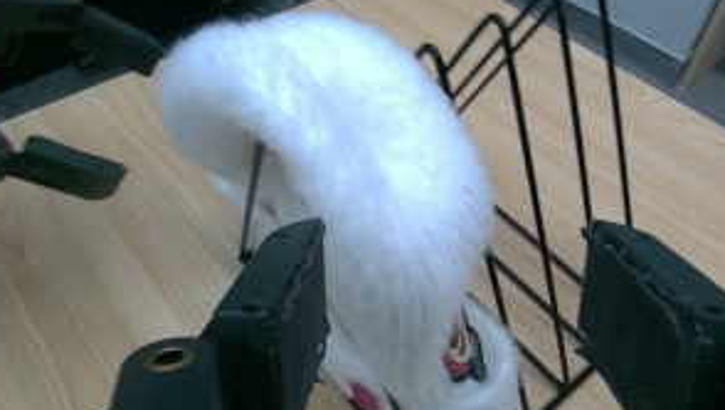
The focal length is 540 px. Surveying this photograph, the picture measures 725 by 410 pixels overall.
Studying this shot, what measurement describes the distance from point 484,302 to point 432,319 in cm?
17.9

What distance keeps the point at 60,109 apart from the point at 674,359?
49.2 centimetres

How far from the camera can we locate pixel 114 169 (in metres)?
0.247

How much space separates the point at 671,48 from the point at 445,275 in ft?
4.905

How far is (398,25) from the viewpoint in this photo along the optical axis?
51.4 centimetres

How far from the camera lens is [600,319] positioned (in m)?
0.087

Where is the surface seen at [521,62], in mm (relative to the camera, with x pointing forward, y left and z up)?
(472, -142, 126)

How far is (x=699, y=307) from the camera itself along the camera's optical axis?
0.212ft

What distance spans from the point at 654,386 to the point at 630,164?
1.174ft

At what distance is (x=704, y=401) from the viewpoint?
0.065m

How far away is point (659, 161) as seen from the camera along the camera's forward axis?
1.276 ft

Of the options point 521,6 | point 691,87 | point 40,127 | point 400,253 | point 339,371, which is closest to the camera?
point 400,253

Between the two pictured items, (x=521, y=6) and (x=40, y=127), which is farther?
(x=521, y=6)

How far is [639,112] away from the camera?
0.425m

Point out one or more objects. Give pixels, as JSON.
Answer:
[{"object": "white fleece hat", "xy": [368, 188]}, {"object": "wire rack", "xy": [528, 149]}]

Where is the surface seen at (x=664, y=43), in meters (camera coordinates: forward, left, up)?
(1.360, -0.797, 0.427)

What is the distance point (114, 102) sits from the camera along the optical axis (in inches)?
18.14

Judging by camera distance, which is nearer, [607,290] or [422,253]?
[607,290]
